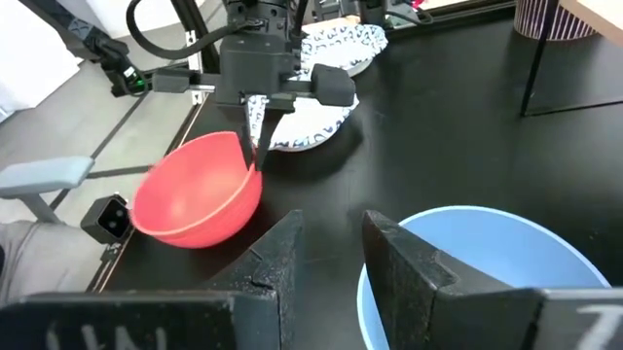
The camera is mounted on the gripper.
Operator: Depth reading at the bowl at x=195, y=198 in m?
Robot: 0.396 m from the camera.
Operator: Say the depth of the spot at x=138, y=161. Answer in m.
Robot: About 1.887 m.
Operator: Let me know whether the spot at x=605, y=50 is farther from the camera than 0.28 m. Reply YES or NO.
Robot: YES
Operator: Work out whether the spot at x=237, y=67 or the spot at x=506, y=95 is the more distant one.
Robot: The spot at x=506, y=95 is more distant.
